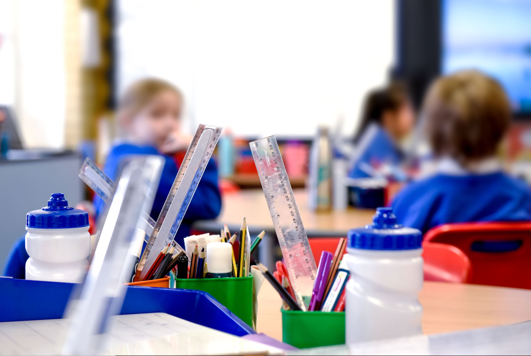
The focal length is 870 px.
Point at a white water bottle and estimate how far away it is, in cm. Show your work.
Pixel: (384, 280)
Edge pixels: (378, 339), (388, 207)
Span in the image = sqrt((388 - 378)^2 + (339 - 207)^2) = 132 px
True span ≈ 15.0 cm
Distance from the camera = focal length * true span / span in the image = 870 * 15.0 / 132 = 98.9 cm
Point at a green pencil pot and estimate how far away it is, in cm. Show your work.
Pixel: (226, 293)
Edge pixels: (177, 278), (252, 303)
Span in the image = sqrt((252 - 177)^2 + (303 - 278)^2) = 79 px
True span ≈ 10.3 cm
Distance from the camera = focal length * true span / span in the image = 870 * 10.3 / 79 = 113.4 cm
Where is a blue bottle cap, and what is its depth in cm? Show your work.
Pixel: (385, 234)
Edge pixels: (348, 233), (421, 235)
Span in the image = sqrt((421 - 348)^2 + (235 - 233)^2) = 73 px
True span ≈ 8.4 cm
Distance from the camera = focal length * true span / span in the image = 870 * 8.4 / 73 = 100.1 cm
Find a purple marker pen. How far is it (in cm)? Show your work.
Pixel: (321, 280)
Edge pixels: (313, 310), (327, 251)
Span in the image = sqrt((327 - 313)^2 + (310 - 251)^2) = 61 px
True span ≈ 7.6 cm
Distance from the camera = focal length * true span / span in the image = 870 * 7.6 / 61 = 108.4 cm
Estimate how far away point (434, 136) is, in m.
2.51
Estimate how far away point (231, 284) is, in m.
1.13
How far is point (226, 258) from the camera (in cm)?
113.6
